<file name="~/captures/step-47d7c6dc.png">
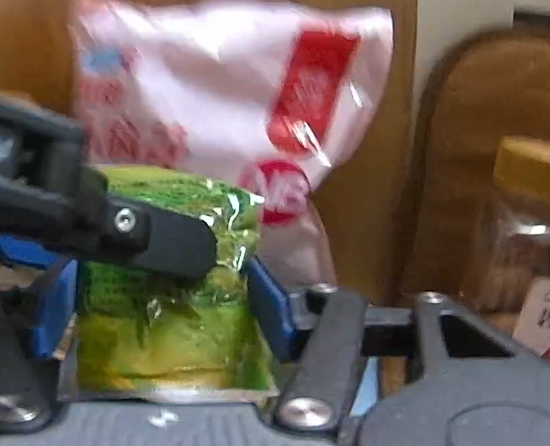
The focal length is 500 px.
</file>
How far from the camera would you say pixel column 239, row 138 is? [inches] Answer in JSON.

{"result_in": 12.3}

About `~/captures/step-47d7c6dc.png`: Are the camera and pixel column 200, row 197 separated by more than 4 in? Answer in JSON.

{"result": true}

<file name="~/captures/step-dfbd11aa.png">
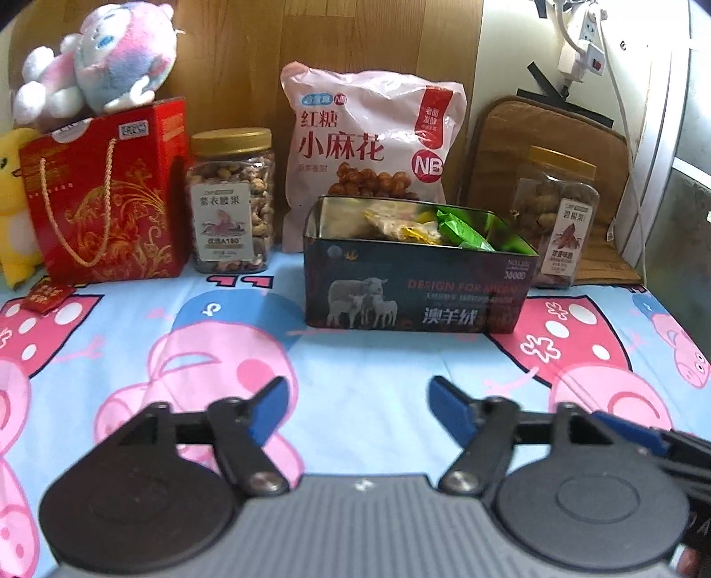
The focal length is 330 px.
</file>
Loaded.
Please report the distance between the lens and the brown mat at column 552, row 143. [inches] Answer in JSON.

{"result_in": 16.3}

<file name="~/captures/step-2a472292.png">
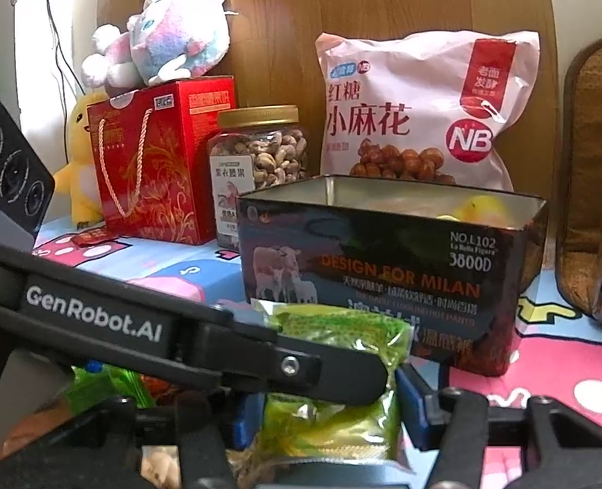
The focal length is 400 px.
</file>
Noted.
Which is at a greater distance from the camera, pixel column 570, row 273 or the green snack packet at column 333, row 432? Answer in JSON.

{"result": "pixel column 570, row 273"}

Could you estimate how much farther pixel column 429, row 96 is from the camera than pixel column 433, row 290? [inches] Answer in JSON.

{"result_in": 5.7}

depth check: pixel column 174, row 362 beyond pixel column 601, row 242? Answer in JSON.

{"result": false}

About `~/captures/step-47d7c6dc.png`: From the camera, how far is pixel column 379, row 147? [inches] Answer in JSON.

{"result_in": 13.9}

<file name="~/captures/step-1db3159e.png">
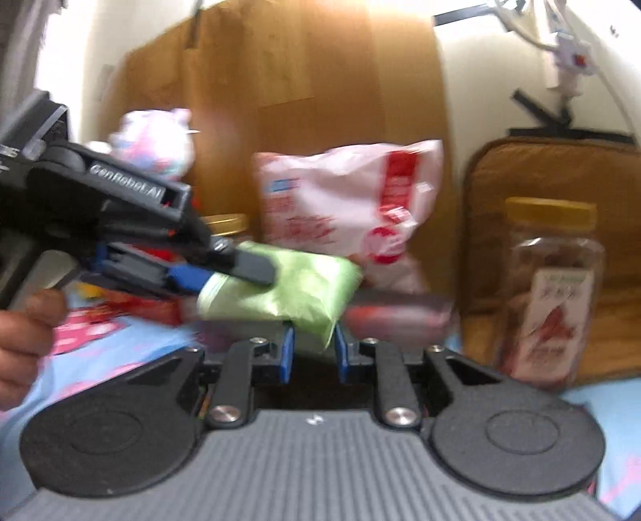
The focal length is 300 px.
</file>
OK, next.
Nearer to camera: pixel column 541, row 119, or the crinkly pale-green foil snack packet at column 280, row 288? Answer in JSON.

{"result": "crinkly pale-green foil snack packet at column 280, row 288"}

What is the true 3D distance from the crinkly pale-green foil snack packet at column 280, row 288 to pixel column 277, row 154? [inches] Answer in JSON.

{"result_in": 11.4}

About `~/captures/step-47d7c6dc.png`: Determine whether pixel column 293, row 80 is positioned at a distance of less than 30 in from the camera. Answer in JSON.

{"result": true}

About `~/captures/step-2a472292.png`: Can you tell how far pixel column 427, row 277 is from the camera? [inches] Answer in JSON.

{"result_in": 8.3}

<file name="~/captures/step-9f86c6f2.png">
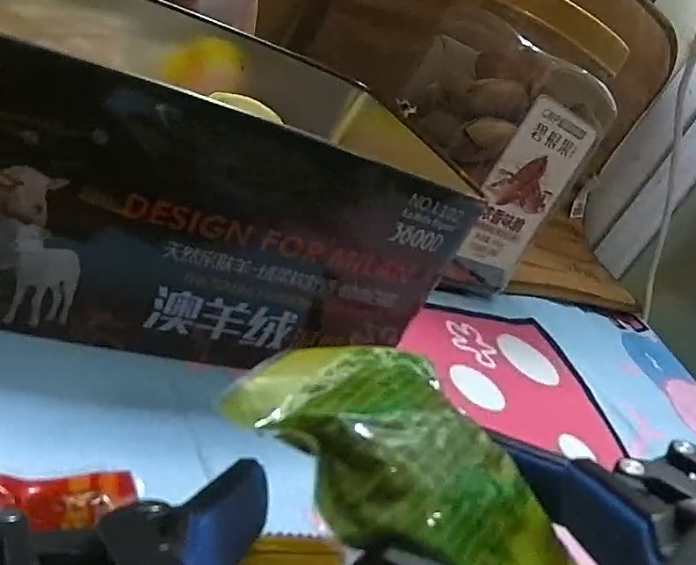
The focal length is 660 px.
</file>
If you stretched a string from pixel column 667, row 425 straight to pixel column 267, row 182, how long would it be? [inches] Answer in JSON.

{"result_in": 12.6}

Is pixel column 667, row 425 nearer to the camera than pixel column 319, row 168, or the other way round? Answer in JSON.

{"result": "pixel column 319, row 168"}

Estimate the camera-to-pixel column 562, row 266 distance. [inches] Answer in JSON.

{"result_in": 20.8}

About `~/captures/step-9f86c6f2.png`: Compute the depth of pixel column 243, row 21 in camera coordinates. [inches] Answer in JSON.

{"result_in": 12.4}

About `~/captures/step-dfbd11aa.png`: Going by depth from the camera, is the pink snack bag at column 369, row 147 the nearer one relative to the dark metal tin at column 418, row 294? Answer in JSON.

{"result": false}

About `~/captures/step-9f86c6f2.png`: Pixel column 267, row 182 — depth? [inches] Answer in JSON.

{"result_in": 7.2}

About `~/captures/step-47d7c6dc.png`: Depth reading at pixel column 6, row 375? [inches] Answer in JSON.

{"result_in": 2.4}

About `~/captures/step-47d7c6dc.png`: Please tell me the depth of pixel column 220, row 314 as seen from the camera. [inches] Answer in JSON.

{"result_in": 5.3}

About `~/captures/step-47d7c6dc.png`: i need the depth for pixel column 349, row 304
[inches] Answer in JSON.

{"result_in": 3.9}

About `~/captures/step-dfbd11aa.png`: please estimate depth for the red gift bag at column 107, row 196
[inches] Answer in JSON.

{"result_in": 9.5}

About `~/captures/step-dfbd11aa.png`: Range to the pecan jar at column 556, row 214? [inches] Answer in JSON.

{"result_in": 13.0}

